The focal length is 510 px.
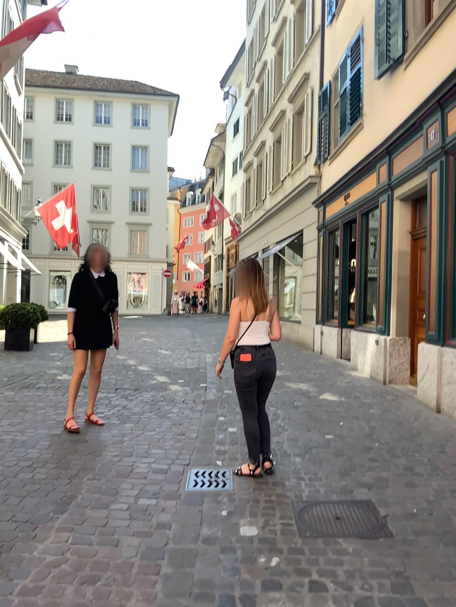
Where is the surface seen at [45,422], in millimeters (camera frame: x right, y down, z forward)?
(-1700, 1114, 4691)

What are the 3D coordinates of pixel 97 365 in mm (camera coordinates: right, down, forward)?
(-1253, 605, 4832)

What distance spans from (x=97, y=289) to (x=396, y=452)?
118 inches

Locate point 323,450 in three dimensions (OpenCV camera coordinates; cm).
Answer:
(77, 122, 415)

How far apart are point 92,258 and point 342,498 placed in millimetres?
3060

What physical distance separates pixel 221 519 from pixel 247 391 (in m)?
0.96

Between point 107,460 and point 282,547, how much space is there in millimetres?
1710

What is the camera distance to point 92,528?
2.73 m

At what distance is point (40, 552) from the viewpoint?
97.1 inches

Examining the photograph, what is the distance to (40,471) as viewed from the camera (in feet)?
11.5

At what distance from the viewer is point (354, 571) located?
2389mm

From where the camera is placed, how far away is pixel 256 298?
3596mm

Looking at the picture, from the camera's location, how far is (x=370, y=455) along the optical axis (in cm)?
403

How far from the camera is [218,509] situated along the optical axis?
9.99 ft

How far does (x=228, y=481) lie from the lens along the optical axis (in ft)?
11.5

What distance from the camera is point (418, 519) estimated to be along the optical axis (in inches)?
116

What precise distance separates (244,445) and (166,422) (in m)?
1.08
